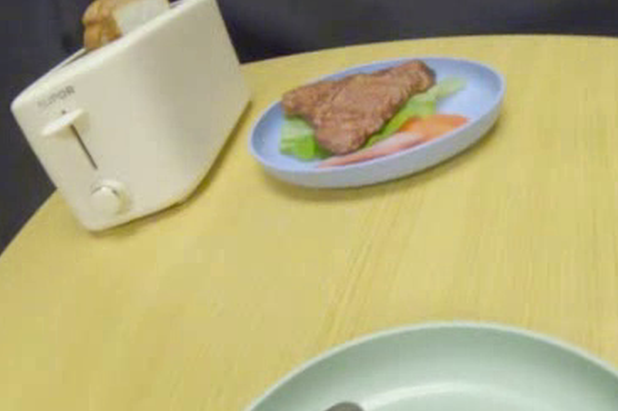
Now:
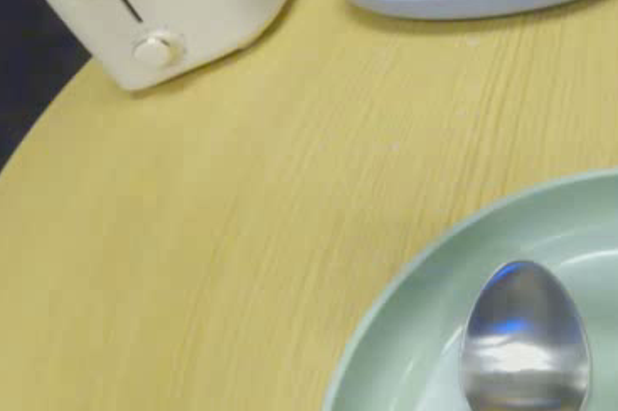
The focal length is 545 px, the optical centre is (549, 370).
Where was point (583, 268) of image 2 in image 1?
[392, 403]
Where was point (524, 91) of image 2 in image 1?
[379, 255]
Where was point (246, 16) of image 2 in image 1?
[181, 171]
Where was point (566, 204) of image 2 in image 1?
[371, 357]
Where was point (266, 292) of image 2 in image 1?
out of view
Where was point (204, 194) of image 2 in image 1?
[138, 331]
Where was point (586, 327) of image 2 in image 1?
out of view
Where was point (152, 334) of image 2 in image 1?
out of view
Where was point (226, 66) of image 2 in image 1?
[165, 218]
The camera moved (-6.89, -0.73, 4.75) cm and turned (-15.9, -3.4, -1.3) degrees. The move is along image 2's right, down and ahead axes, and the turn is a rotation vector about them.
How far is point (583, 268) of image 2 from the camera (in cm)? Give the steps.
Same point in image 1: (392, 403)
Lens distortion: too large to triangulate
Depth ~ 18.4 cm
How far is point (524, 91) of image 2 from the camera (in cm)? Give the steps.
Same point in image 1: (379, 255)
Lens distortion: too large to triangulate
Depth ~ 23.1 cm
